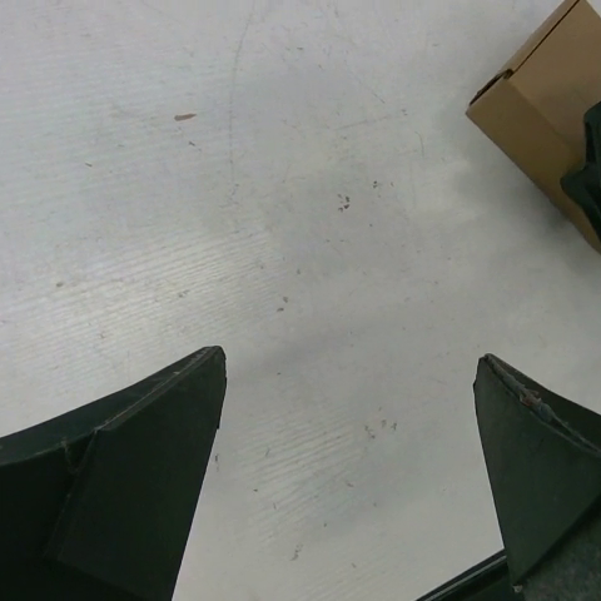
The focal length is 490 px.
Is the fingertip distance to the box located at 532,107 shorter than 500 mm?
=> yes
